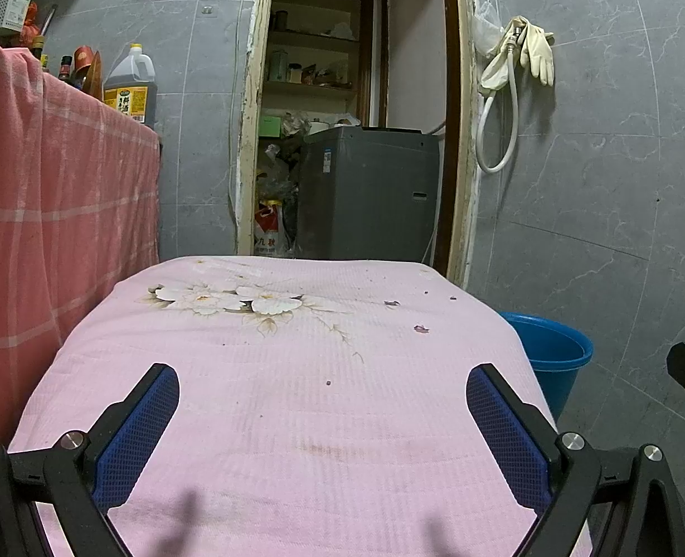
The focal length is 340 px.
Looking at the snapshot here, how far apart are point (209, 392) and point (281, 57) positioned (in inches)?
87.99

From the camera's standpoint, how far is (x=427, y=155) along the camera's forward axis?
137.0 cm

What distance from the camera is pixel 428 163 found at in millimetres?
1382

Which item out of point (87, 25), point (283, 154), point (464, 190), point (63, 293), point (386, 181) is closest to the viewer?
point (63, 293)

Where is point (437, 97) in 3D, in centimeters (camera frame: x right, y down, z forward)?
(45.5, -83.1, 138.3)

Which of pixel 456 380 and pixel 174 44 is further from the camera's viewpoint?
pixel 174 44

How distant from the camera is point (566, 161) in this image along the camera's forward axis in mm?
773

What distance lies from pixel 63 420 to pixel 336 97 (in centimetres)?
228.7

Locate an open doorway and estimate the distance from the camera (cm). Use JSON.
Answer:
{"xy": [356, 115], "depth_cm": 204.9}

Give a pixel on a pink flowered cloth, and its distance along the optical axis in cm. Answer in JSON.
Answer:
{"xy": [296, 427], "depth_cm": 17.7}

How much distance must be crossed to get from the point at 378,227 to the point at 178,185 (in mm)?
820

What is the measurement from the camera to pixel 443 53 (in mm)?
1284

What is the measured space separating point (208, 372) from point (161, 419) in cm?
13.7

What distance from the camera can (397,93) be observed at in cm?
175.9

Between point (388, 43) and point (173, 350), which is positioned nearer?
point (173, 350)

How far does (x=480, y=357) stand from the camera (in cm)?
26.6

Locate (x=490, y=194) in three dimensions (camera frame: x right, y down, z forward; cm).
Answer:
(50.2, -27.9, 105.5)

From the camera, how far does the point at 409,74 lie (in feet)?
5.245

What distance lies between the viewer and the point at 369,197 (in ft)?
4.330
